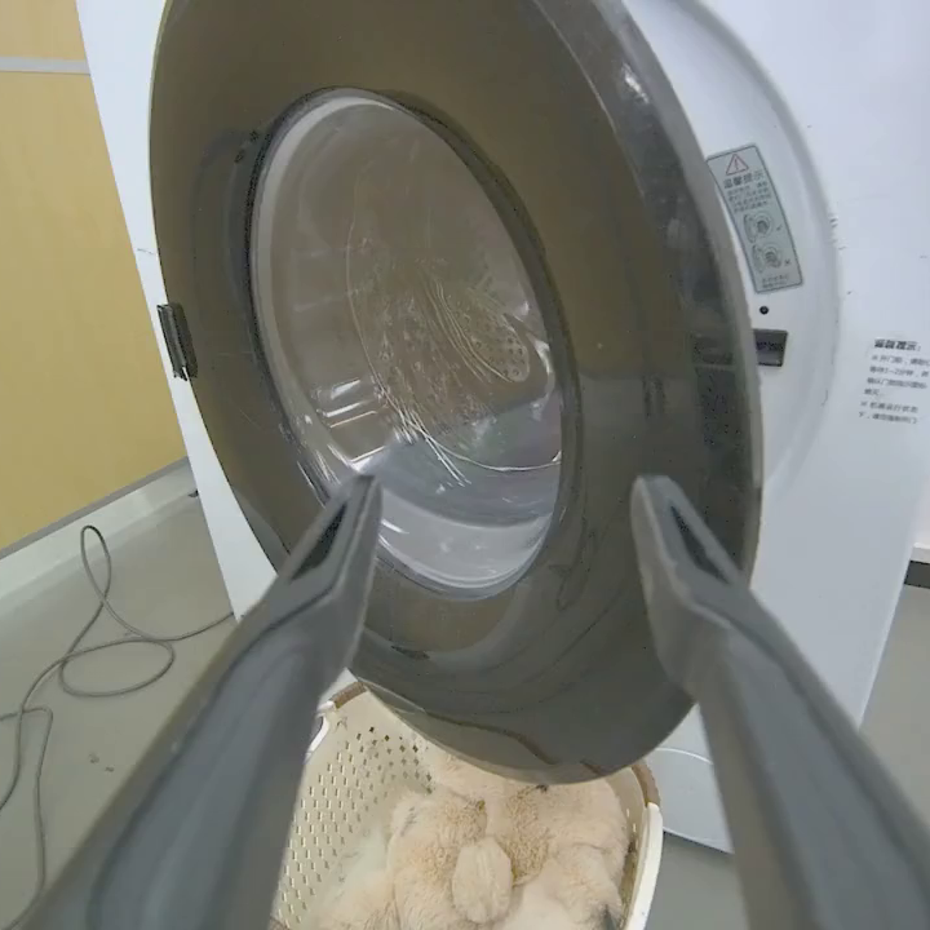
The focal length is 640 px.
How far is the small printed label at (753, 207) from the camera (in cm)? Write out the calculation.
Actual size ≈ 8.1 cm
Endpoints: (732, 150), (784, 288)
Size in the image = √((784 - 732)² + (288 - 150)²) = 147 px
Distance = focal length · actual size / size in the image = 640 · 8.1 / 147 = 35.3 cm
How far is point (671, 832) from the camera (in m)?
0.57
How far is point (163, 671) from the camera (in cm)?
85.0
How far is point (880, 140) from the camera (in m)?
0.30
